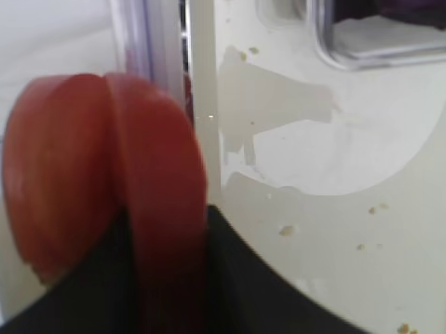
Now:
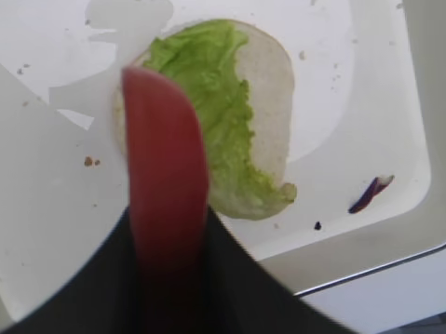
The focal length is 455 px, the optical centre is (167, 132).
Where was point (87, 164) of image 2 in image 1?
[400, 331]
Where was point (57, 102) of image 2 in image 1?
[400, 256]
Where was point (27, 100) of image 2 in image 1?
[365, 243]
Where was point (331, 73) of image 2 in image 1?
out of view
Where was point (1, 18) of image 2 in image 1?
[381, 144]
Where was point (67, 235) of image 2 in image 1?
out of view
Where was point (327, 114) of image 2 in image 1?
out of view
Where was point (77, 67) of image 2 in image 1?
out of view
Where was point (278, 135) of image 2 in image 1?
out of view
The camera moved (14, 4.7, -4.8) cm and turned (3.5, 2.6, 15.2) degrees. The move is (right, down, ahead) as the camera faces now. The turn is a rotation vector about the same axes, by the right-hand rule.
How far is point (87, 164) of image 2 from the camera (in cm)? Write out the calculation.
In image 1: (400, 331)
Lens distortion: small
With the camera's turn undone = (400, 331) rotated by (-3.5, -2.6, -15.2) degrees = (427, 293)
Parallax in x = 427 - 87 = 340 px
Pixels from centre = 427 - 167 = 260 px
Depth = (focal length * move right - pixels from centre * move ahead) / parallax = (455 * 14 - 260 * (-4.8)) / 340 = (6370 - (-1248)) / 340 = 7618 / 340 = 22.4 cm
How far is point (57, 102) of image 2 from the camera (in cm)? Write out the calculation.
In image 1: (400, 256)
Lens distortion: small
With the camera's turn undone = (400, 256) rotated by (-3.5, -2.6, -15.2) degrees = (405, 220)
Parallax in x = 405 - 57 = 348 px
Pixels from centre = 405 - 167 = 238 px
Depth = (focal length * move right - pixels from centre * move ahead) / parallax = (455 * 14 - 238 * (-4.8)) / 348 = (6370 - (-1142.4)) / 348 = 7512.4 / 348 = 21.6 cm
